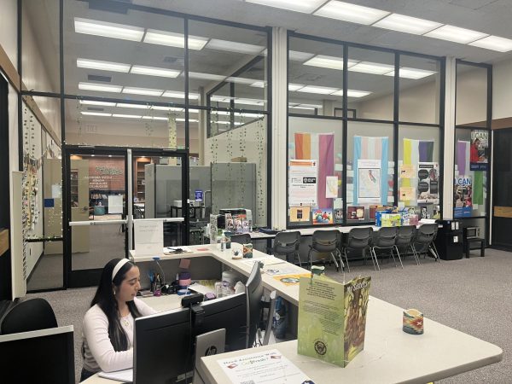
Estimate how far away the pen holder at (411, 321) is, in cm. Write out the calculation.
Edge pixels: (413, 308), (413, 334)
True span ≈ 12.0 cm
Span in pixels = 334 - 308 = 26 px
Focal length ≈ 370 px
Depth = focal length * true span / span in pixels = 370 * 12.0 / 26 = 170.8 cm
